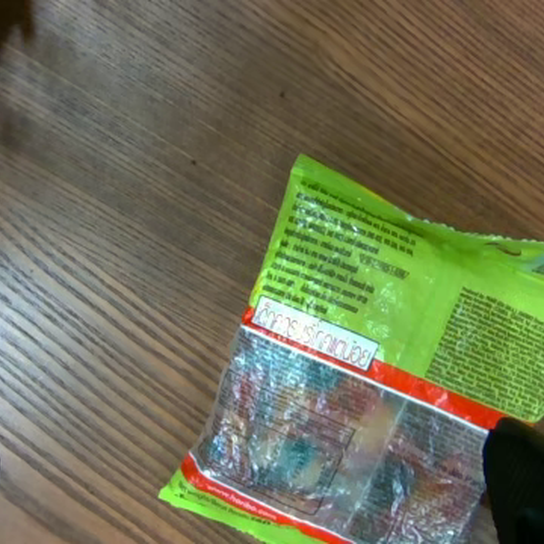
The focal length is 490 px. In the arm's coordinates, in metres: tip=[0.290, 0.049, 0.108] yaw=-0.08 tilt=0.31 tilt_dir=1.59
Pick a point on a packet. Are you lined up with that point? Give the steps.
Packet: at (420, 327)
Going straight down, the gripper lands at: (250, 317)
Offset right in the image ~ 0.066 m
Offset up in the image ~ 0.000 m
Image right, in the arm's axes = (cos(yaw), sin(yaw)) = (cos(-0.08), sin(-0.08)) = (0.997, -0.080)
Image up, in the arm's axes = (-sin(yaw), cos(yaw)) = (0.080, 0.997)
Move = offset right * image right + offset up * image up = 0.066 * (0.997, -0.080) + 0.000 * (0.080, 0.997) = (0.066, -0.005) m
New position = tip + move = (0.290, 0.049) + (0.066, -0.005) = (0.356, 0.044) m
Length of the move = sqrt(0.066**2 + (-0.005)**2) = 0.066 m
Lined up (within 0.02 m)? 0.066 >= 0.02, so no
